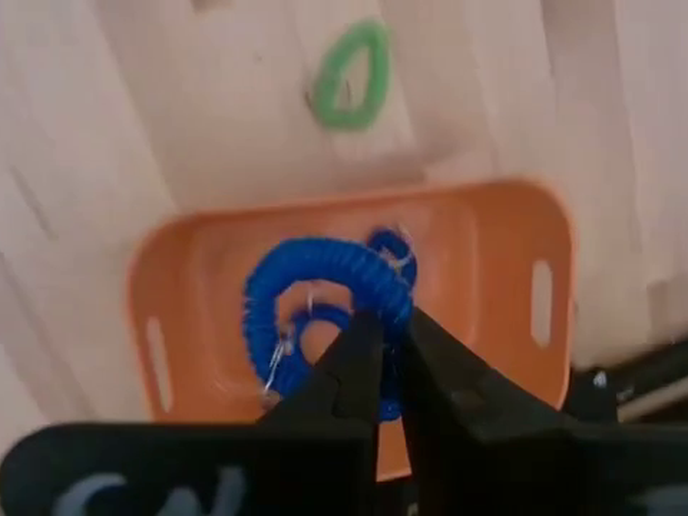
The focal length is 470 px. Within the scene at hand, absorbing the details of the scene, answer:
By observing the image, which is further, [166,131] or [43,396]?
[43,396]

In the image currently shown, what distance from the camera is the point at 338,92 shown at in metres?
0.26

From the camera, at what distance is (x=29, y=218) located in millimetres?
248

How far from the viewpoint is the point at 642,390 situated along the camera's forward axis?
327 millimetres

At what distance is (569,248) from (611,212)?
0.12m

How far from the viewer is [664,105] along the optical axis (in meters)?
0.30

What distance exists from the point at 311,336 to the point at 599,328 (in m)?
0.21

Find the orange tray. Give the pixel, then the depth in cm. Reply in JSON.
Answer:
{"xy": [182, 287], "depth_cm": 25.9}

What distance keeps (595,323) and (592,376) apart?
39mm

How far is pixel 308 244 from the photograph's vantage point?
0.12m

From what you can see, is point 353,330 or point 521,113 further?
point 521,113

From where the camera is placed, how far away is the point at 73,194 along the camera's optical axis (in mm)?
249

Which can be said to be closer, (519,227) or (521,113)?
(519,227)

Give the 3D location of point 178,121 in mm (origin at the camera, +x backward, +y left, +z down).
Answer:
(-249, 88, -73)

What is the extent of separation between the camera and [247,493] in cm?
3.6

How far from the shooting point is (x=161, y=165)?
253 millimetres

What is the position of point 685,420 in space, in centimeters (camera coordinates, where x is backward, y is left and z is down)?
(-34.7, -25.8, 12.3)

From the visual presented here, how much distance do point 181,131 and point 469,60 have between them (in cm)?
16.7
